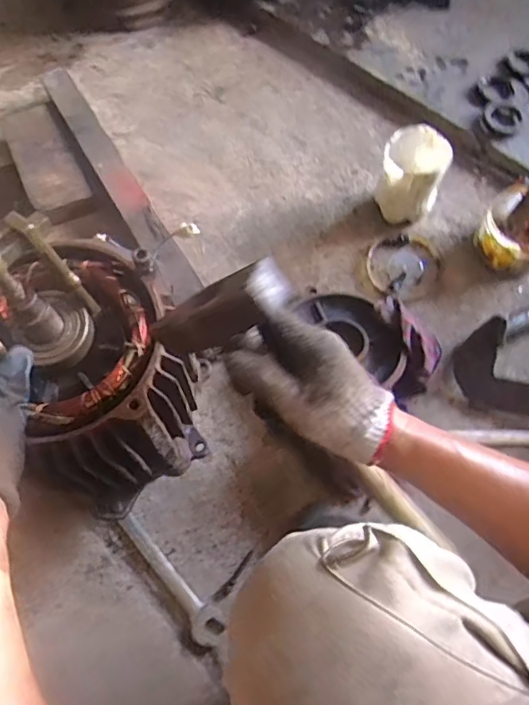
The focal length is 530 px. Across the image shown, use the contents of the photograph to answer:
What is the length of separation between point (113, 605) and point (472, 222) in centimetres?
76.5

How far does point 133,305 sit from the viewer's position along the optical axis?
47.4 cm

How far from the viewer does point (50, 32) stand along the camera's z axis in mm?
1070

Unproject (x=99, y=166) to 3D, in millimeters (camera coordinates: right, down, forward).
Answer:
(-263, -297, 852)

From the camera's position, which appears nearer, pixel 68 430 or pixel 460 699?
pixel 460 699

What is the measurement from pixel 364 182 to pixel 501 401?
42.3 cm

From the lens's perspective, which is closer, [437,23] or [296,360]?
[296,360]

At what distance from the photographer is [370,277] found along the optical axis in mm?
845

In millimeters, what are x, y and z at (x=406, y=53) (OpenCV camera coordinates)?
(269, -566, 1010)

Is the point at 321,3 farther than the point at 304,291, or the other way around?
the point at 321,3

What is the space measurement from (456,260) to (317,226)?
0.228 metres

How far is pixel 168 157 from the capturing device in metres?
0.935

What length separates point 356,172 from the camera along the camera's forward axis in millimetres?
915

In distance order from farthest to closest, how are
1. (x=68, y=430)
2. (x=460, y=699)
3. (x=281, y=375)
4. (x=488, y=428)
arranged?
(x=488, y=428)
(x=68, y=430)
(x=281, y=375)
(x=460, y=699)

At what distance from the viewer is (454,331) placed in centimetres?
79.1

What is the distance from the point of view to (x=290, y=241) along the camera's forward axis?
865 mm

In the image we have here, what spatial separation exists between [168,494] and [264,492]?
12.7 cm

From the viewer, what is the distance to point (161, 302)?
1.572 ft

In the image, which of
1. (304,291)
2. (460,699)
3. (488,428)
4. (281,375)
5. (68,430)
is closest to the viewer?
(460,699)

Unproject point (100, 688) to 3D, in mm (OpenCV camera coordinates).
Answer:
(-186, 381, 607)

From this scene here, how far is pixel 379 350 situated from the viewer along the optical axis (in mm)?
741

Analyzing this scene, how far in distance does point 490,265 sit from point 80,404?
0.659 metres

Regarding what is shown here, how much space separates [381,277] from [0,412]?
616 millimetres
